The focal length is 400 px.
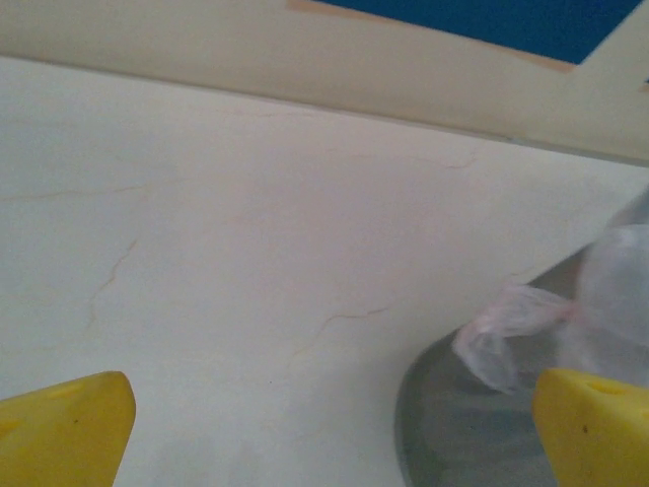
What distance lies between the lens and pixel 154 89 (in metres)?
0.485

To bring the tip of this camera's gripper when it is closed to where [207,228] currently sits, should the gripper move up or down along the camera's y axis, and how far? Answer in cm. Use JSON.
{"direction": "up", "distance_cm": 5.0}

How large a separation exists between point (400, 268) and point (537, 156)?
0.352m

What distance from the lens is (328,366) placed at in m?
0.389

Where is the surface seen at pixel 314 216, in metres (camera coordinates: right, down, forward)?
(-0.012, -0.031, 0.466)

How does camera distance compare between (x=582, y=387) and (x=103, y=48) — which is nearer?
(x=582, y=387)

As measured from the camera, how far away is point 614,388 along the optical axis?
0.079 m

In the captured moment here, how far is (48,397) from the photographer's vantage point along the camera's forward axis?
78 millimetres

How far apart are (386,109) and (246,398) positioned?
1.456 feet

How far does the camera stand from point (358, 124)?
55.7 cm

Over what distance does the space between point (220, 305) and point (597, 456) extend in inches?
13.80

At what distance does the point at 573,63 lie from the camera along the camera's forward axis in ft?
1.787

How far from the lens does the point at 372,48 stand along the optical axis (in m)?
0.500

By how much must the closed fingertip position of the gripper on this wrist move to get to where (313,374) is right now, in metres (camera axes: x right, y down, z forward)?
(-0.012, 0.091, 0.288)

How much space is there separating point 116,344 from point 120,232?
0.364 feet

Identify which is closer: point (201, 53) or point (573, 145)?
point (201, 53)

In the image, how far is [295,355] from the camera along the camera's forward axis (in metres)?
0.385

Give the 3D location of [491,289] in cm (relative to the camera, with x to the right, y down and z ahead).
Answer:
(20.4, 5.7, 48.9)

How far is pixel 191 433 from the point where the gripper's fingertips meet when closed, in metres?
0.292

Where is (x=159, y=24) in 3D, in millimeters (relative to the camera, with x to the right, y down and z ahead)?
(-189, -249, 452)

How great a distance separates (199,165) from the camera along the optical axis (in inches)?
17.84

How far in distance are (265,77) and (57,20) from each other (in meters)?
0.236

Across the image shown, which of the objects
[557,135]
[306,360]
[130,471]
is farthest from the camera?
[557,135]

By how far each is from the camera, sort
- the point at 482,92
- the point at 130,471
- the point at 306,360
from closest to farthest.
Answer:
the point at 130,471, the point at 306,360, the point at 482,92

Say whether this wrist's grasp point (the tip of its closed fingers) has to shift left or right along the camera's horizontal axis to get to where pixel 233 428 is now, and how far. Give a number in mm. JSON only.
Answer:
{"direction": "left", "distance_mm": 80}

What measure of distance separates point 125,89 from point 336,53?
26.1 cm

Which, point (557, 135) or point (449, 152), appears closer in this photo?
point (449, 152)
